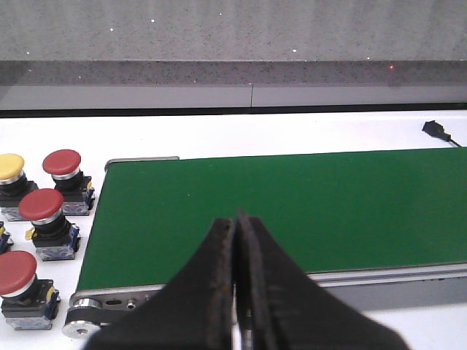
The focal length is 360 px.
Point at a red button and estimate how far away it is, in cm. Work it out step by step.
Pixel: (62, 162)
Endpoints: (43, 162), (79, 162)
Span in the image = 79 − 43 = 36 px
Actual span ≈ 3.6 cm
Distance = focal length × actual span / span in the image = 360 × 3.6 / 36 = 36.0 cm
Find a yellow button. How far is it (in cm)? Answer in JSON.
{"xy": [12, 163], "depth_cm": 37.4}
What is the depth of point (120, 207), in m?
0.341
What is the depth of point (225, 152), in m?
0.511
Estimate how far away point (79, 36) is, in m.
0.566
